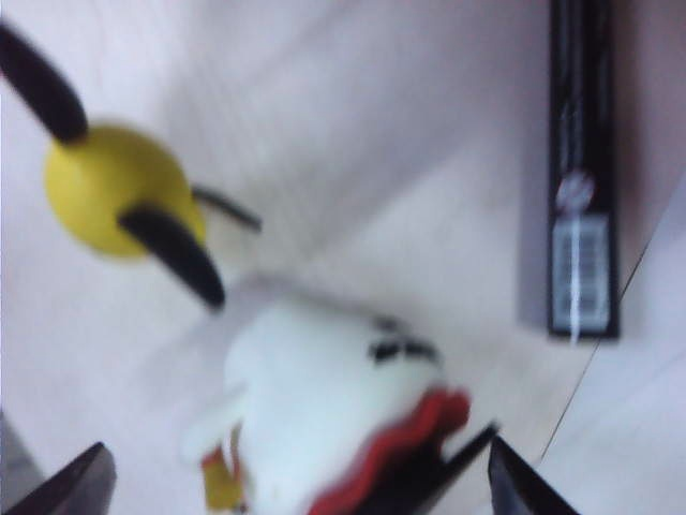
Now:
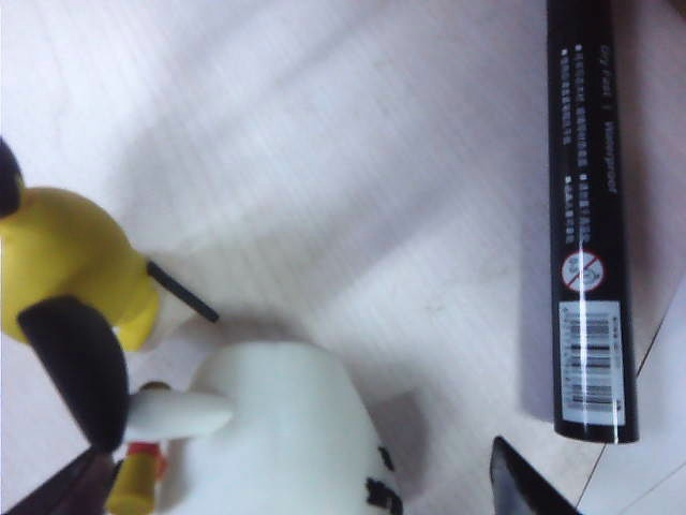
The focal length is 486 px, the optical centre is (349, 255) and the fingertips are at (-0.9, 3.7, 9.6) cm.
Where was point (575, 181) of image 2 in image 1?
[570, 110]
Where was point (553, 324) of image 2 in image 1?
[548, 243]
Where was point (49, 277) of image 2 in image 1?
[119, 194]
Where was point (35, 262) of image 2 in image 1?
[106, 183]
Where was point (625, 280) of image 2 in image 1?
[614, 200]
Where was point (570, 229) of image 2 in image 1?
[565, 154]
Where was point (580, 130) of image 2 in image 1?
[576, 63]
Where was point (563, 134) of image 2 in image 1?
[561, 67]
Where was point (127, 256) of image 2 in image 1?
[179, 182]
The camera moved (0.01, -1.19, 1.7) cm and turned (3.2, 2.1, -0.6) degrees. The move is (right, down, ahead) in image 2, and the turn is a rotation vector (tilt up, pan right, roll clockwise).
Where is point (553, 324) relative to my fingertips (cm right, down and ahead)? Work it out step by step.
Match in image 1: (548, 243)
Lens distortion: small
Corrected for the turn = (548, 243) rotated by (-3.2, -2.1, 0.6) degrees = (528, 272)
Disparity in y = 272 − 324 = -52 px
Pixels from centre = 272 − 255 = 17 px
Depth = (focal length × move down − pixels from centre × move ahead) ÷ disparity = (486 × (-1.19) − 17 × 1.7) ÷ (-52) = (-578.34 − 28.9) ÷ (-52) = -607.24 ÷ (-52) = 11.7 cm
Right of the camera = (x − centre x) × depth ÷ focal length = (553 − 349) × 11.7 ÷ 486 = 4.9 cm
Down from the camera = (y − centre y) × depth ÷ focal length = (324 − 255) × 11.7 ÷ 486 = 1.7 cm
From the fingertips = (right, down, depth) − fingertips = (4.9, 1.7, 11.7) − (-0.9, 3.7, 9.6) = (5.8, -2.0, 2.1) cm
Is that point where the fingertips would close? no
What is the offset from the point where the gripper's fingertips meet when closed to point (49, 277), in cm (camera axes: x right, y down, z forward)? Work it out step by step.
Match in image 1: (119, 194)
Lens distortion: small
Corrected for the turn = (119, 194) rotated by (-3.2, -2.1, 0.6) degrees = (99, 218)
Disparity in y = 218 − 277 = -59 px
Pixels from centre = 218 − 255 = -37 px
Depth = (focal length × move down − pixels from centre × move ahead) ÷ disparity = (486 × (-1.19) − (-37) × 1.7) ÷ (-59) = (-578.34 − (-62.9)) ÷ (-59) = -515.44 ÷ (-59) = 8.7 cm
Right of the camera = (x − centre x) × depth ÷ focal length = (49 − 349) × 8.7 ÷ 486 = -5.4 cm
Down from the camera = (y − centre y) × depth ÷ focal length = (277 − 255) × 8.7 ÷ 486 = 0.4 cm
From the fingertips = (right, down, depth) − fingertips = (-5.4, 0.4, 8.7) − (-0.9, 3.7, 9.6) = (-4.5, -3.3, -0.9) cm
Is that point where the fingertips would close? no
